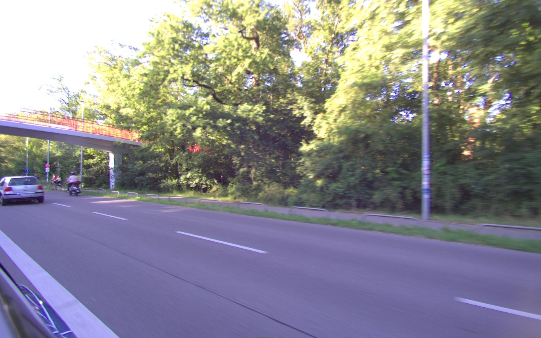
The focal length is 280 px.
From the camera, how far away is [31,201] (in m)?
13.1

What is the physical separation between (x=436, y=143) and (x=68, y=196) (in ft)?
73.6

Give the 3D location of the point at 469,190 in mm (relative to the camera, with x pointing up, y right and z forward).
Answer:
(-865, 7940, 10993)

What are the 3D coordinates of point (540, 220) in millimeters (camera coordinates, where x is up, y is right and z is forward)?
(-1519, 8233, 8430)

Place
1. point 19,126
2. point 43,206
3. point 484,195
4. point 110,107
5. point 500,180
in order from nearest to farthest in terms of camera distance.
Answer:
1. point 500,180
2. point 484,195
3. point 43,206
4. point 19,126
5. point 110,107

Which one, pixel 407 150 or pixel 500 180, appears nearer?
pixel 500 180

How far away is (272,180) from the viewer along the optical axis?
51.3 feet

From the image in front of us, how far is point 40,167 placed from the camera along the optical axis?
51.9 meters

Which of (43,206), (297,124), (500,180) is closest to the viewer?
(500,180)

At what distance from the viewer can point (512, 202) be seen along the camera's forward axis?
34.5 feet

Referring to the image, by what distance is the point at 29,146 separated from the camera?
185ft

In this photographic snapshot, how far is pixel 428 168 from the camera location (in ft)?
31.6

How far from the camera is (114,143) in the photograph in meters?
29.5

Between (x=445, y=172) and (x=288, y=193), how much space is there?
24.2ft

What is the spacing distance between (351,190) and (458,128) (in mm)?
5859

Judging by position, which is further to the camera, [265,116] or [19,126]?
[19,126]

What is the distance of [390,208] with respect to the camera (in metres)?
11.3

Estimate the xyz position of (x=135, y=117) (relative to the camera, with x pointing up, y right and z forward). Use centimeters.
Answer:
(393, -1038, 2239)

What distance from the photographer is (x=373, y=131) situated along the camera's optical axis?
1149 cm

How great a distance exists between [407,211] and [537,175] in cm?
408

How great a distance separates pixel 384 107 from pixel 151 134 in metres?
17.6

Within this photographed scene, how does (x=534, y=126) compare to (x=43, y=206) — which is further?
(x=43, y=206)

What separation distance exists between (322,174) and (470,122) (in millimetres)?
7268
